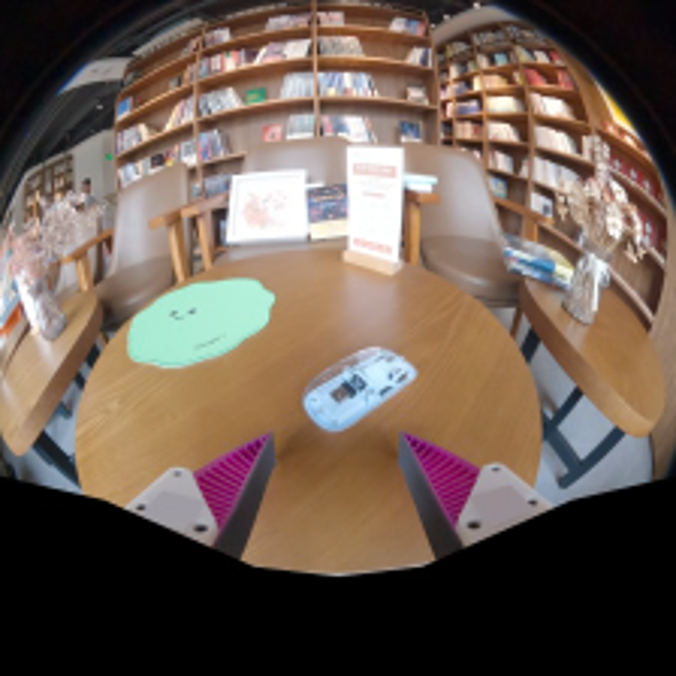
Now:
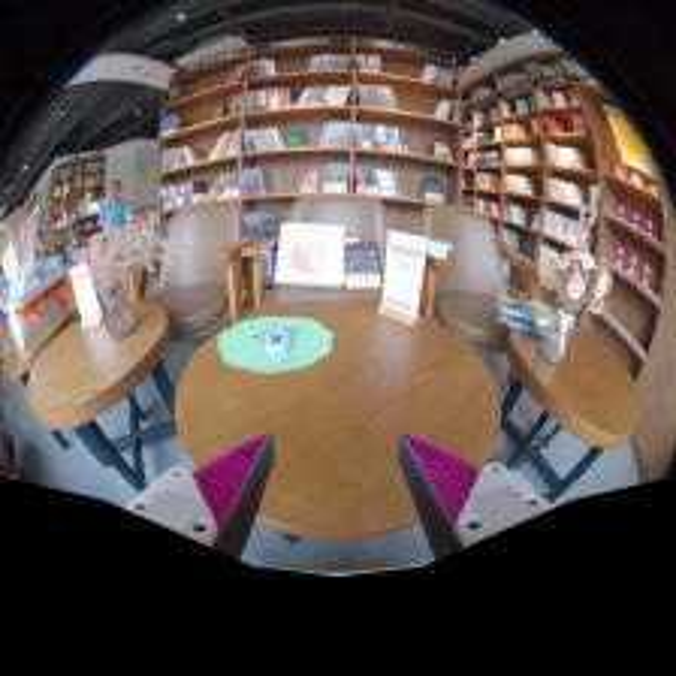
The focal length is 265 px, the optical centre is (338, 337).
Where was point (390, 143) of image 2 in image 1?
[358, 88]
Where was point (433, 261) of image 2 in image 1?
[414, 195]
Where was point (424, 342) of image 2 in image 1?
[412, 297]
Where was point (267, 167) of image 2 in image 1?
[225, 129]
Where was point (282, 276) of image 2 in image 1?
[235, 234]
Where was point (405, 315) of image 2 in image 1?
[383, 261]
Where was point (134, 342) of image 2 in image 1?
[63, 341]
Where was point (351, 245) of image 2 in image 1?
[315, 191]
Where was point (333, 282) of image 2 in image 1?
[296, 234]
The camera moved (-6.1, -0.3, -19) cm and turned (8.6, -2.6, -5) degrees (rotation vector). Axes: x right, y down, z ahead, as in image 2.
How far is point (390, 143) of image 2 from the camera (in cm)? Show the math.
In image 1: (358, 88)
Lens distortion: too large to triangulate
Estimated depth ≈ 158.0 cm
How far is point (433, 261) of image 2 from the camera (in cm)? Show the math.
In image 1: (414, 195)
Lens distortion: too large to triangulate
Estimated depth ≈ 87.3 cm
